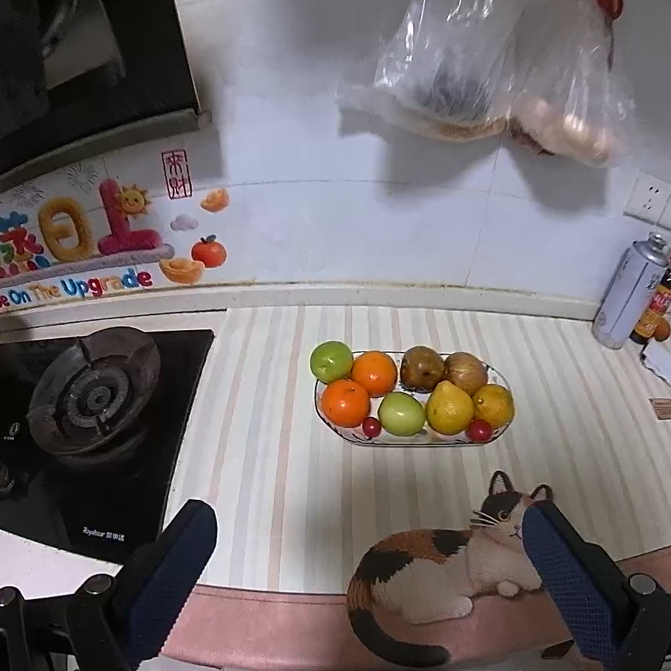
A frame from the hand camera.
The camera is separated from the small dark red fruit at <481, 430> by 467 millimeters.
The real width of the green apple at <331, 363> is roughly 58 millimeters.
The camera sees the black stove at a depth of 433 millimeters.
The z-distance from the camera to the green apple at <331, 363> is 492 millimeters.
